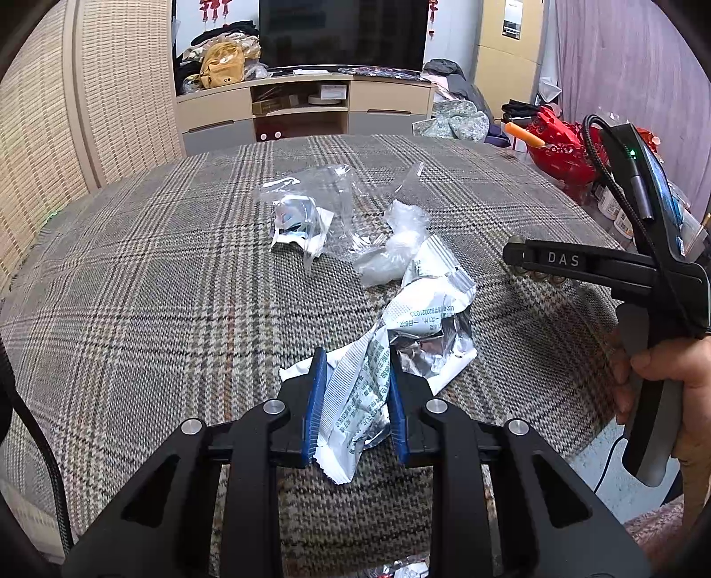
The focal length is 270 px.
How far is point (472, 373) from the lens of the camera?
0.479 ft

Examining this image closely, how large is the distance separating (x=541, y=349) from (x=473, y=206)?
0.619 ft

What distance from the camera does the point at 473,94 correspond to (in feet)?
4.495

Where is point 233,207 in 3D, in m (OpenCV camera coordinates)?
(-0.129, -0.084, 0.260)

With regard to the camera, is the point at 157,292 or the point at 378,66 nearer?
the point at 157,292

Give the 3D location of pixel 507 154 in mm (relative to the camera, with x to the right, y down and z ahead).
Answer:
(321, -281, 468)

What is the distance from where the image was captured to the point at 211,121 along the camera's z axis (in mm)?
1077

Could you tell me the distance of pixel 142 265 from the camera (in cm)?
19.5

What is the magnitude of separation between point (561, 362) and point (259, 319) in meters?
0.210

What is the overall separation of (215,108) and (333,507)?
1.545m

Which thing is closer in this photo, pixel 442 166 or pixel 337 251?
pixel 337 251

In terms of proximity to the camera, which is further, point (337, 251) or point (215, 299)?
point (337, 251)

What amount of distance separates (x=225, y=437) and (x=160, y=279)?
0.573ft

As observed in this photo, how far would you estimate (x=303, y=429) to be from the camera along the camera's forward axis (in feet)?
0.227

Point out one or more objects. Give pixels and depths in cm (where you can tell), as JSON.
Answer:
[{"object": "TV cabinet", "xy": [307, 107], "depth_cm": 123.4}, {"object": "plaid tablecloth", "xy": [133, 311], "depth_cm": 16.0}, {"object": "white wad", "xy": [396, 249], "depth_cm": 17.7}, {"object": "crumpled scrap", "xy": [298, 218], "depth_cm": 20.7}, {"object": "wicker screen", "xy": [45, 134]}]

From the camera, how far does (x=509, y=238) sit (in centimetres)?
23.1

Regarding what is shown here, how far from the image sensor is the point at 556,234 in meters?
0.268

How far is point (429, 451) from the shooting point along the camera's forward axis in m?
0.062
